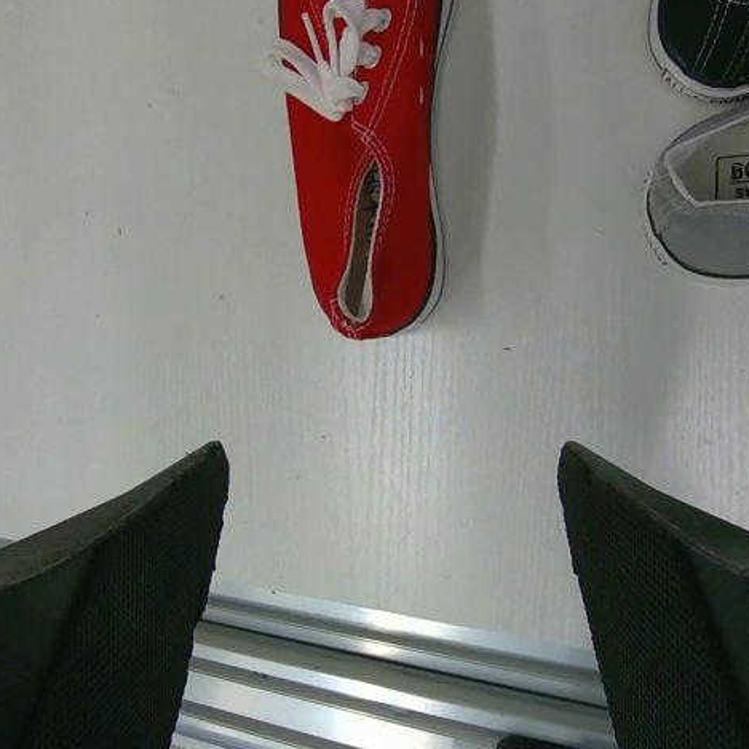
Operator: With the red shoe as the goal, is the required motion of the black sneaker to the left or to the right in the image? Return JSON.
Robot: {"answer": "left"}
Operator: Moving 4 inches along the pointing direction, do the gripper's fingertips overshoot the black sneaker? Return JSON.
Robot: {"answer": false}
